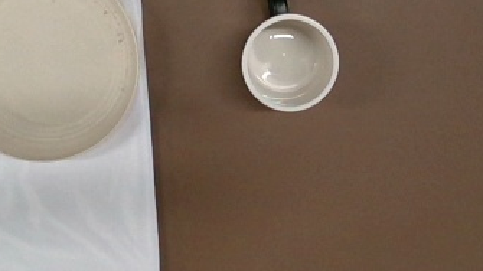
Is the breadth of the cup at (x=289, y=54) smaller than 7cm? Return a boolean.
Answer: false
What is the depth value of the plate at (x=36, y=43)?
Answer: Looking through the camera, the plate at (x=36, y=43) is about 62.0cm away.
